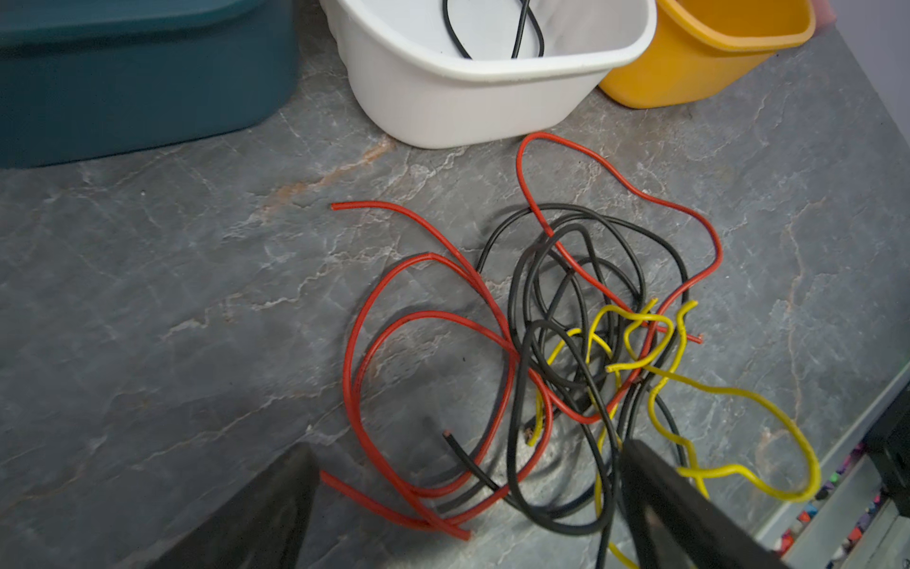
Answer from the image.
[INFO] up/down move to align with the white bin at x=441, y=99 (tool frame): 91 mm up
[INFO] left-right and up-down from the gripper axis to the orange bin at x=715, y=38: 141 mm right, then 119 mm up
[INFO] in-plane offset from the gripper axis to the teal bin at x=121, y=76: 105 mm left, then 96 mm up
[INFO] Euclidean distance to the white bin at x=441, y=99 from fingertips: 128 mm
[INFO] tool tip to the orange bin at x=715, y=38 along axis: 147 mm
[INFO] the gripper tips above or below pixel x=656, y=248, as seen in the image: below
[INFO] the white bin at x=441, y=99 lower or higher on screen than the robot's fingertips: higher
